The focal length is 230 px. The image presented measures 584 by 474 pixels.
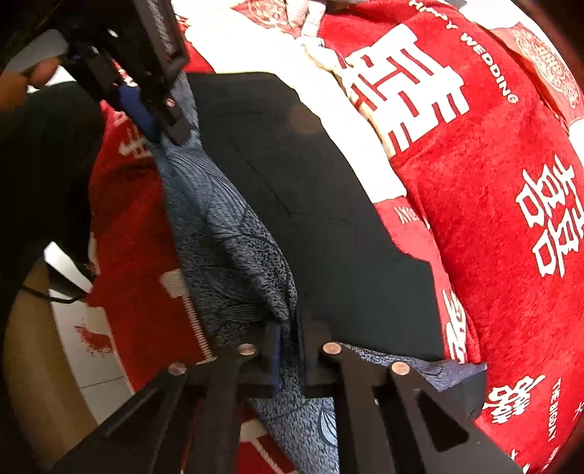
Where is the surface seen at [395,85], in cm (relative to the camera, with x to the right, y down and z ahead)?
(23.3, -34.6, 35.2)

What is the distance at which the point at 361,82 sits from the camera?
39.3cm

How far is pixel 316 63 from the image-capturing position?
404 mm

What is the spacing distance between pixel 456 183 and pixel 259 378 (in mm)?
463

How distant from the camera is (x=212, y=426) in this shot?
0.038 m

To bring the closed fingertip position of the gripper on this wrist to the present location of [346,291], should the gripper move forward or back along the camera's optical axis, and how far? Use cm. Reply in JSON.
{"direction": "forward", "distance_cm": 2.8}

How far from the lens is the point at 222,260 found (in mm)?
109

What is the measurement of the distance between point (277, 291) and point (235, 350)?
0.120 ft

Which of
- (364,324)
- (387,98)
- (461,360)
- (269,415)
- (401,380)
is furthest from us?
(387,98)

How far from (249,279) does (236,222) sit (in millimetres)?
28

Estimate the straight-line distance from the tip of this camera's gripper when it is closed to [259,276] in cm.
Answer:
3.9

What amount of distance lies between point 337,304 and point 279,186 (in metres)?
0.096

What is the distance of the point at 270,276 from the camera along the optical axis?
103 millimetres

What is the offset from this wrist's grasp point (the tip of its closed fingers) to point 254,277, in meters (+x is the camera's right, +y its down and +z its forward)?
(-0.016, -0.023, -0.029)

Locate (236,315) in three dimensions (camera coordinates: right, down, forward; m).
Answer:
(-0.025, 0.034, 0.107)

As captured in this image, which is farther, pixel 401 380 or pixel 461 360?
pixel 461 360

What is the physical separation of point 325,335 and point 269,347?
0.079ft

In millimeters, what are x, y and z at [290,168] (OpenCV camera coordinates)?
(3, -64, 179)

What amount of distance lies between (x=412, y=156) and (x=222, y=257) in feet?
1.462

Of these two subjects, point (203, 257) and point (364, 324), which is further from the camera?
point (364, 324)

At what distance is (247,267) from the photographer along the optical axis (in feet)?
0.331

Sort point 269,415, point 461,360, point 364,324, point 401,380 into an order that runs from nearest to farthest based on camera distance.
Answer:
point 401,380 → point 269,415 → point 364,324 → point 461,360

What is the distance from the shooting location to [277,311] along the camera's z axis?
0.323ft

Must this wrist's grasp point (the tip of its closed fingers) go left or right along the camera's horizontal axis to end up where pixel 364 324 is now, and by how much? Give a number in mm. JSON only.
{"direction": "right", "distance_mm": 56}

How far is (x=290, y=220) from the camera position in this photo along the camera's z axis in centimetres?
16.0

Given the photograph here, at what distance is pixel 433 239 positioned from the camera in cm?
39.6

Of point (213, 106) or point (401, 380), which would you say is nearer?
point (401, 380)
